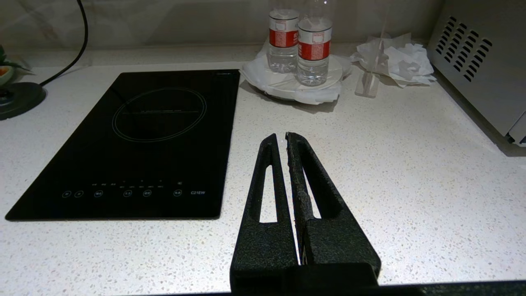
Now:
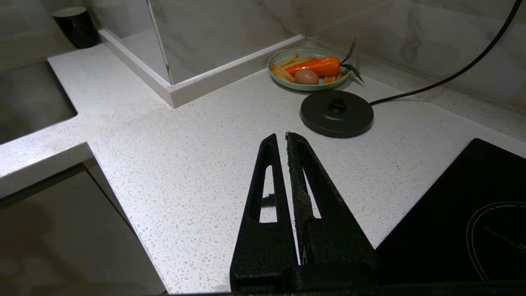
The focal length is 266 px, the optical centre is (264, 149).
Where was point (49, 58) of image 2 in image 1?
out of view
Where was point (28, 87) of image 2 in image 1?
out of view
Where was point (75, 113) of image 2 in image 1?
out of view
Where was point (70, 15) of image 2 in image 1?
out of view
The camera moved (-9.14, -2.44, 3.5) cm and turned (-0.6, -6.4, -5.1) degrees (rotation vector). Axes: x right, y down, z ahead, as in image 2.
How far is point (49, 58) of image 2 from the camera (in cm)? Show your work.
Same point in image 1: out of view, so can't triangulate
Depth by eye ≈ 76.9 cm
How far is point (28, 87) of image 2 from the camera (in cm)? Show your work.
Same point in image 1: out of view, so can't triangulate
Depth by eye ≈ 78.4 cm
